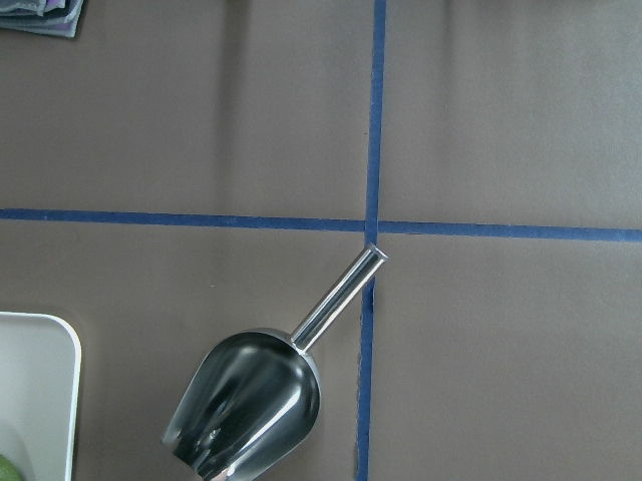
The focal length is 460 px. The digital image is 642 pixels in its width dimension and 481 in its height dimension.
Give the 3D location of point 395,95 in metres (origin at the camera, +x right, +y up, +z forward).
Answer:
(0.063, 0.123, 0.399)

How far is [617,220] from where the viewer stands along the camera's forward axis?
1.241ft

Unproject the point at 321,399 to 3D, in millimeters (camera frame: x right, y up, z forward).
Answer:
(-1, -133, 385)

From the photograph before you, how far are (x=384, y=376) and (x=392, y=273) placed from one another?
0.09m

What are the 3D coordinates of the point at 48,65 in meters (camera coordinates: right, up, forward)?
(-0.251, 0.159, 0.423)

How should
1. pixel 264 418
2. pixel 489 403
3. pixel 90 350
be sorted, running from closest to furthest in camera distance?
pixel 264 418 → pixel 489 403 → pixel 90 350

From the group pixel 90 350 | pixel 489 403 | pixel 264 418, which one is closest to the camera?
pixel 264 418

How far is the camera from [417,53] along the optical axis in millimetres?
400

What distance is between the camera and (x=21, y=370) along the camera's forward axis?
0.40 meters

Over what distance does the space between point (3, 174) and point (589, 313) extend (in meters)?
0.52

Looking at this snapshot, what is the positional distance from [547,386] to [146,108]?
41.3cm

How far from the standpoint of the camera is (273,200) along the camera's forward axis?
0.40 meters

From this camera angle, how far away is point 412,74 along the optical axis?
0.40 m

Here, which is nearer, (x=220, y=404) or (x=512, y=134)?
(x=220, y=404)

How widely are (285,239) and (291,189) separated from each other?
0.04 metres

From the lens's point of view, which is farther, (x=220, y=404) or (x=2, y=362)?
(x=2, y=362)

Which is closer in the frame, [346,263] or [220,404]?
[220,404]

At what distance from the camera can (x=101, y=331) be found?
402 millimetres

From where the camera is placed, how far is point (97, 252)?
0.41 m

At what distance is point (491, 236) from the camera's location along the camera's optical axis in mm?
384

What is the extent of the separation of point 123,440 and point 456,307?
11.90 inches

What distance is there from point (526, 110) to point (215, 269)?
0.30 metres

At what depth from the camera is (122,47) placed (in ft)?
1.38
